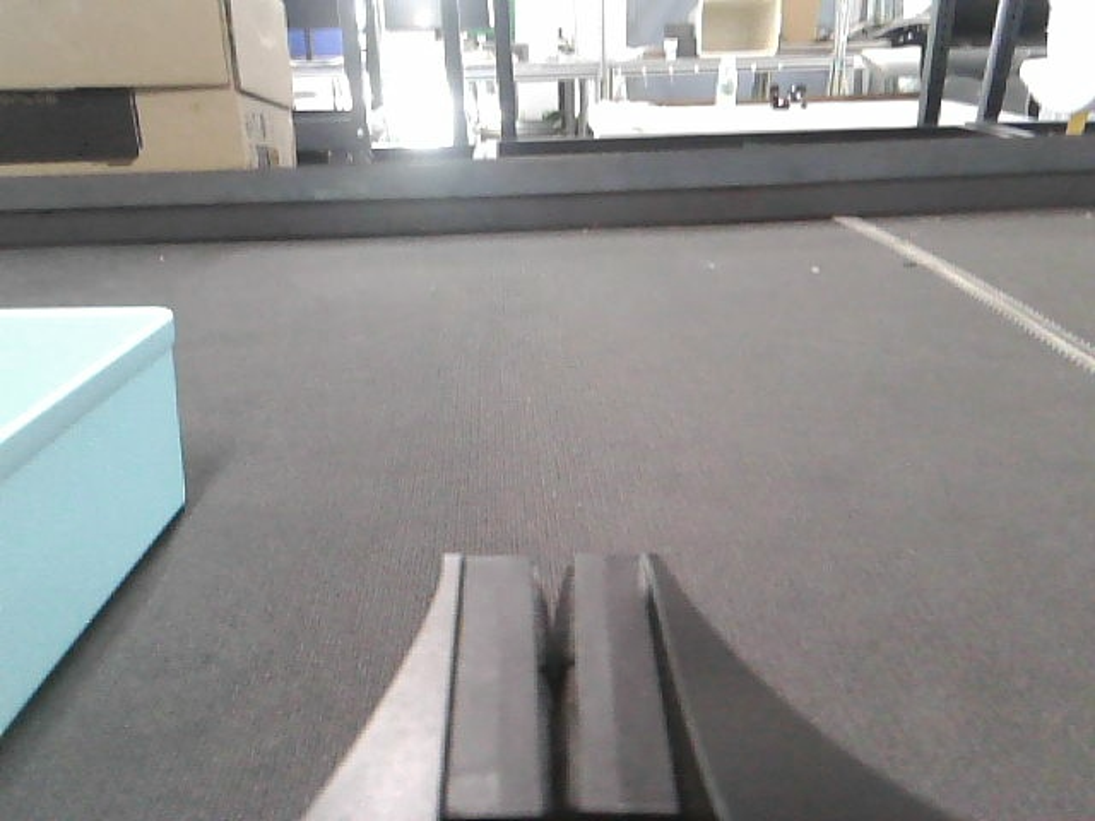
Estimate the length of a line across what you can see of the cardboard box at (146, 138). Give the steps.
Physical span ≈ 8.7 cm
Edges: (145, 91), (148, 171)
Apparent span = sqrt((148 - 145)^2 + (171 - 91)^2) = 80 px
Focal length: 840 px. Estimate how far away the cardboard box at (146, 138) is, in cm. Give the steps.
Distance from the camera = focal length * physical span / apparent span = 840 * 8.7 / 80 = 91.3 cm
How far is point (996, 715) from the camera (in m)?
0.28
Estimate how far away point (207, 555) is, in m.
0.37
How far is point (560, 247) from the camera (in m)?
0.88
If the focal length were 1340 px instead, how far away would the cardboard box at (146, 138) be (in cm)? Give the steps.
Distance from the camera = focal length * physical span / apparent span = 1340 * 8.7 / 80 = 145.7 cm
